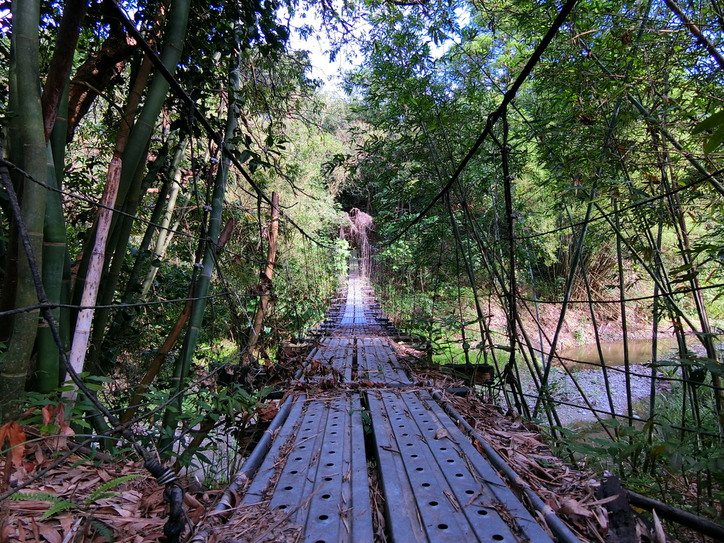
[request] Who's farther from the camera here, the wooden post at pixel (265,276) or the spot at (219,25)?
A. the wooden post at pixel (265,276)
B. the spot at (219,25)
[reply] A
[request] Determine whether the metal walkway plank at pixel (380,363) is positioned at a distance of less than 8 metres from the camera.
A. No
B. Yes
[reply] B
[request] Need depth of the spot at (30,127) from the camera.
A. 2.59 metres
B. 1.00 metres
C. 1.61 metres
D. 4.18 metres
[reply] C
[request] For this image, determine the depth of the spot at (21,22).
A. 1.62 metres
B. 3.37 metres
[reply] A
